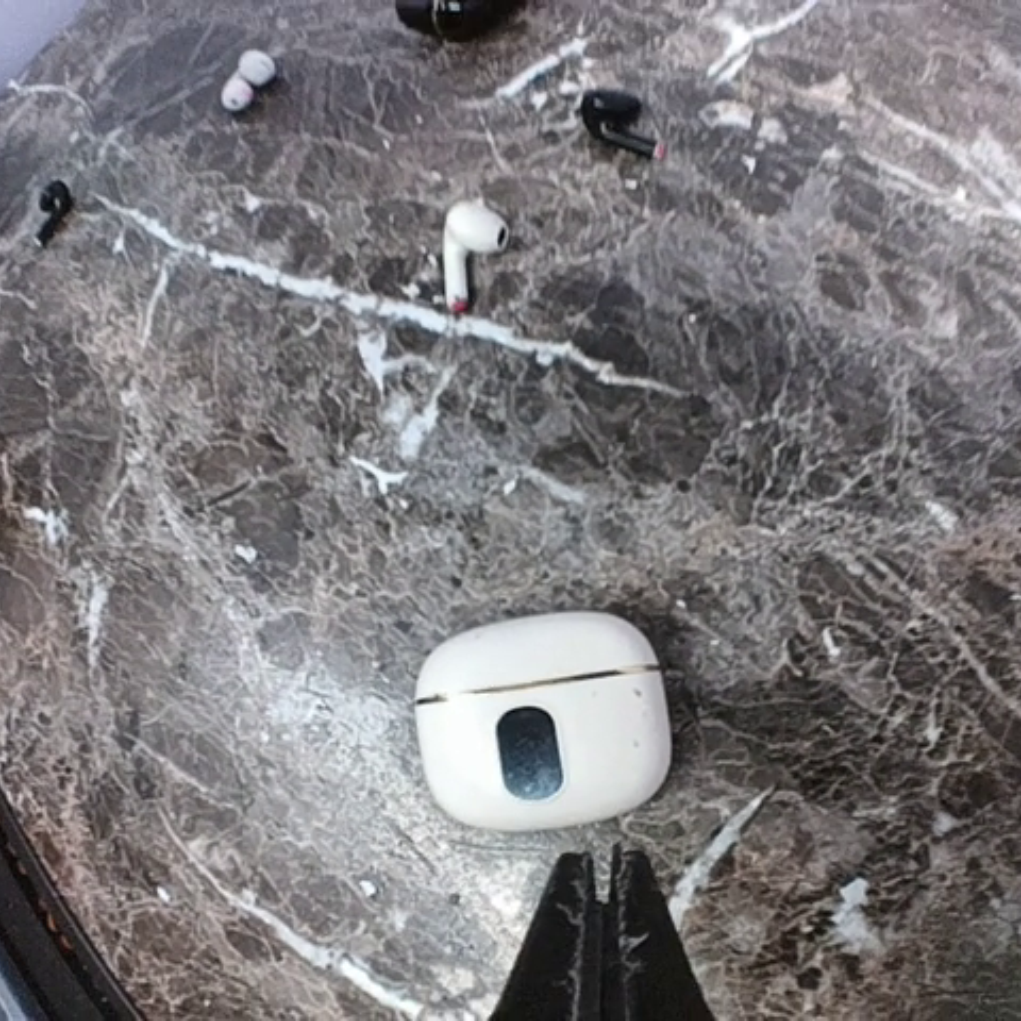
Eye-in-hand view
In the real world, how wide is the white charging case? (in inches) 2.0 inches
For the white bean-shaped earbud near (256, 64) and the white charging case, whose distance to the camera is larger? the white bean-shaped earbud
